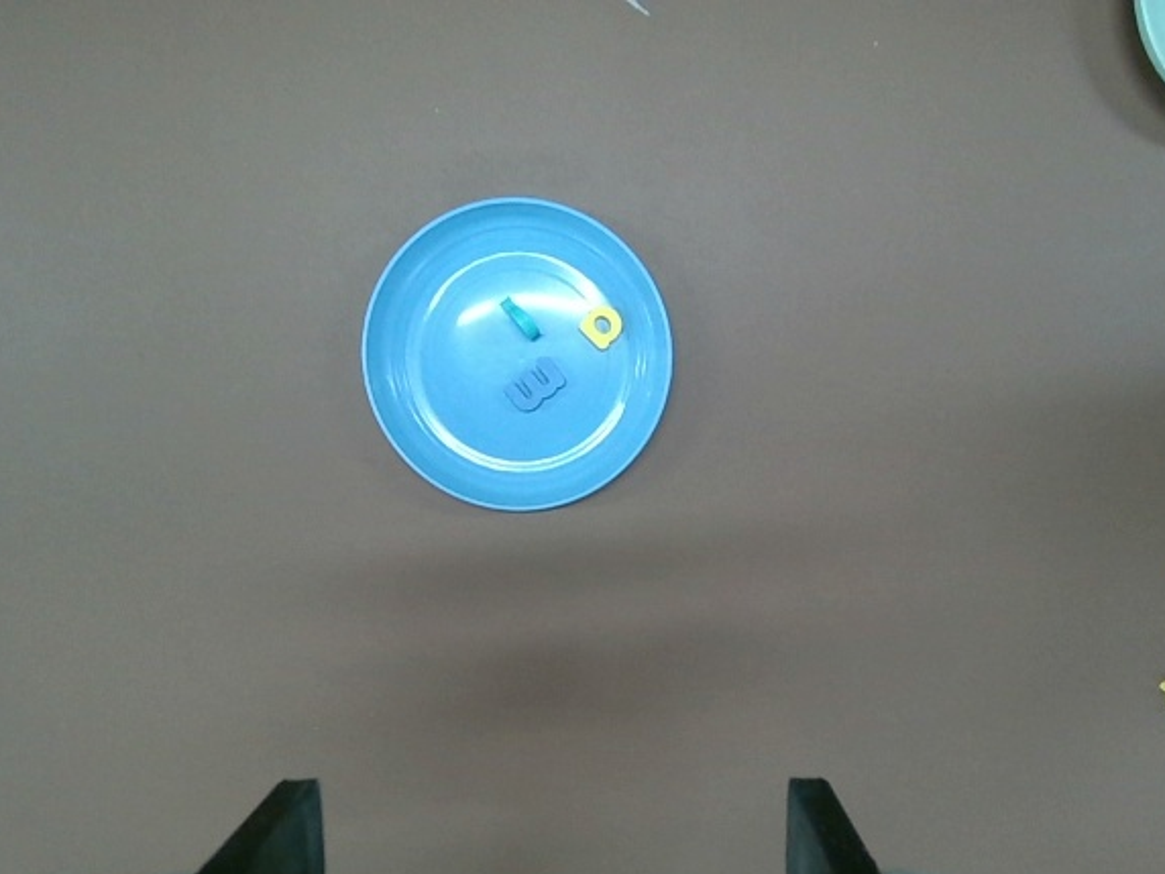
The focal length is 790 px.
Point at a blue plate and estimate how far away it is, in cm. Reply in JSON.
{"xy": [438, 410], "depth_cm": 52.1}
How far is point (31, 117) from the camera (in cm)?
49.0
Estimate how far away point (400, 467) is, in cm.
53.4
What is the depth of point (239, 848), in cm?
12.2
